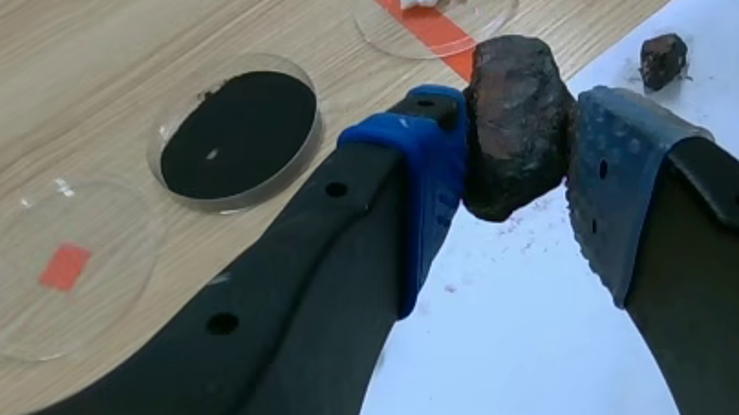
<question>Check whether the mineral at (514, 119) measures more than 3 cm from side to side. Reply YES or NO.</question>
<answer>NO.</answer>
